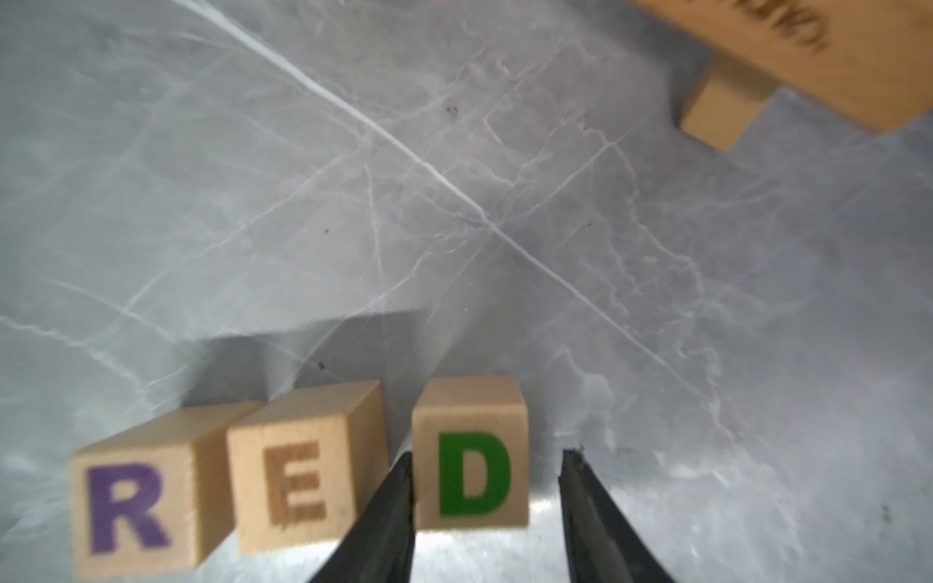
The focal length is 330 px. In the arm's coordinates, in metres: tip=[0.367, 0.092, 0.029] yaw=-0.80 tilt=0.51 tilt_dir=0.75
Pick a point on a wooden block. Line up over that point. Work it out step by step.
Wooden block: pixel (471, 411)
Going straight down, the gripper lands at: (483, 470)
Gap right in the image ~ -0.003 m
Gap up in the image ~ 0.020 m
Image right, in the arm's axes = (cos(yaw), sin(yaw)) = (cos(-0.80), sin(-0.80)) = (0.697, -0.717)
Image up, in the arm's axes = (-sin(yaw), cos(yaw)) = (0.717, 0.697)
Move = gap right * image right + gap up * image up = -0.003 * (0.697, -0.717) + 0.020 * (0.717, 0.697) = (0.012, 0.016) m
Goal = tip + move = (0.367, 0.092) + (0.012, 0.016) = (0.379, 0.108) m
Length of the move = sqrt(0.012**2 + 0.016**2) = 0.02000 m
Lined up before moving (within 0.02 m)? 0.02000 >= 0.02, so no
